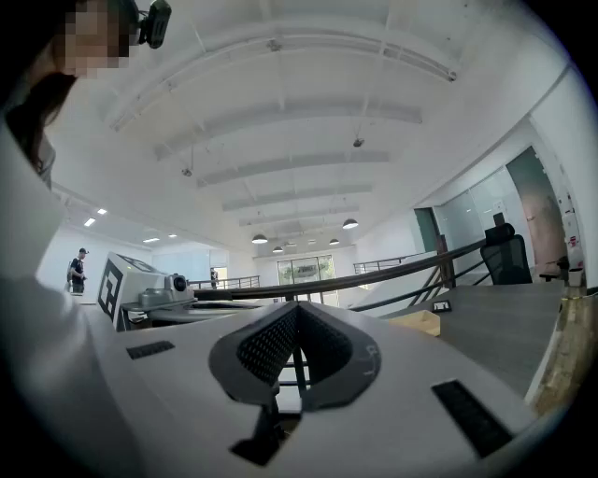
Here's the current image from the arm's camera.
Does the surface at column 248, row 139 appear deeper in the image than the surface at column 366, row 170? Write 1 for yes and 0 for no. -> 0
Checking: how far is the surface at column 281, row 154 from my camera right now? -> 312 cm.
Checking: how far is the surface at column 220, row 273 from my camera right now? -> 558 cm.
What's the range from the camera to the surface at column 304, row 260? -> 708 cm.
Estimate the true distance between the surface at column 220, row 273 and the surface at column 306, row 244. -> 422 cm.
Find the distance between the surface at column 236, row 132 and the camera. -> 226 cm.
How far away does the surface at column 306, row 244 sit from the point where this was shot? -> 713 cm.
